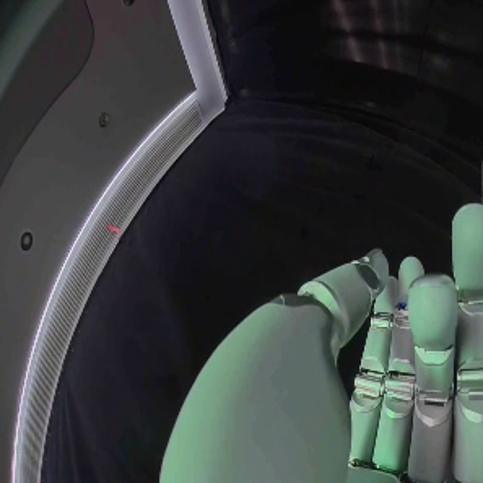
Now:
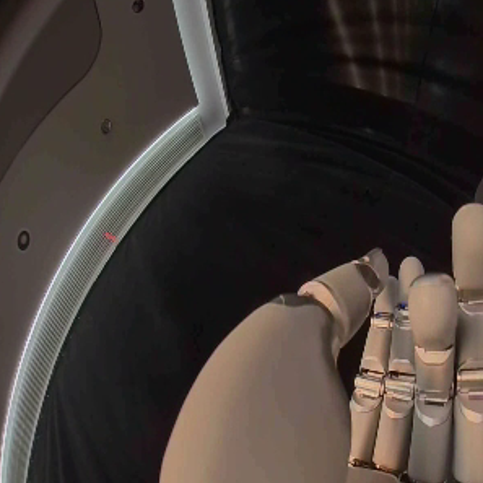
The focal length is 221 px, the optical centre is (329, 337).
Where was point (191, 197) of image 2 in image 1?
[193, 182]
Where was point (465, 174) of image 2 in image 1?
[471, 145]
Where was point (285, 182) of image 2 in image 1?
[288, 160]
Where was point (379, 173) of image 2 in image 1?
[383, 146]
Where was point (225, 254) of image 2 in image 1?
[230, 235]
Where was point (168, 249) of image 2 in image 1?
[172, 235]
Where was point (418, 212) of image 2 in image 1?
[424, 183]
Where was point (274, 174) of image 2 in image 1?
[276, 153]
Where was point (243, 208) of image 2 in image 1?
[246, 189]
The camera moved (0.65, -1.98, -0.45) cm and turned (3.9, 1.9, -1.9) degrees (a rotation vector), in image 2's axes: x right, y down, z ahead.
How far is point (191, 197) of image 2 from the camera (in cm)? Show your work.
Same point in image 1: (193, 182)
Lens distortion: too large to triangulate
Depth by eye ≈ 96.9 cm
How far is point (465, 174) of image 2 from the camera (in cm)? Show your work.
Same point in image 1: (471, 145)
Lens distortion: too large to triangulate
Depth by eye ≈ 83.7 cm
